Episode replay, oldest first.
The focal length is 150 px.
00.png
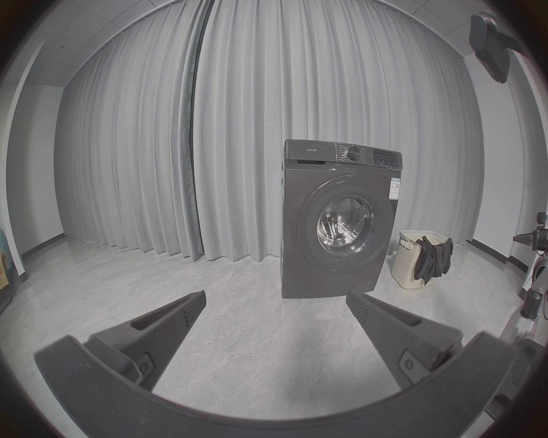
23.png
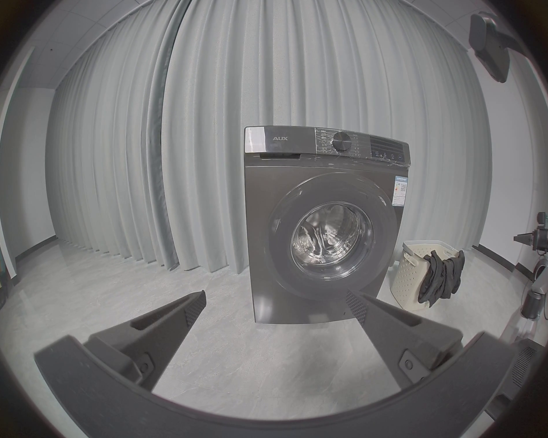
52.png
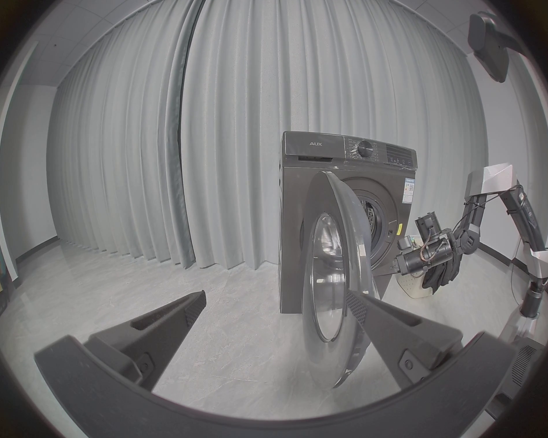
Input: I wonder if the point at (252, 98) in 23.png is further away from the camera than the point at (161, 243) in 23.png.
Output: No
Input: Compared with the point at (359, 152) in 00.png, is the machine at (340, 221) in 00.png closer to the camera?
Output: No
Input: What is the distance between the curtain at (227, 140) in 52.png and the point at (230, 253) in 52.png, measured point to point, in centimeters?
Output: It comes to 78.6 cm.
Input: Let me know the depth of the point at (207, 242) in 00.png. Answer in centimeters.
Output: That's 114.2 cm.
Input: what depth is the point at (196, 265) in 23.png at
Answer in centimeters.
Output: The point at (196, 265) in 23.png sits about 107.9 cm away.
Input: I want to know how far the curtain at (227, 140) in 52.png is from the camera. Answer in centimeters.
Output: It's roughly 87.2 cm from the lens.
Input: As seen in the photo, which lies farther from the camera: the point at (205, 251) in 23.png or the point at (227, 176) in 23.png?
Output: The point at (205, 251) in 23.png is the more distant one.
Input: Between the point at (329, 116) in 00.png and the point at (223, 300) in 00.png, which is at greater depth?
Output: Probably the point at (329, 116) in 00.png.
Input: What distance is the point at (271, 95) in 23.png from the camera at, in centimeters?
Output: Approximately 76.5 cm.
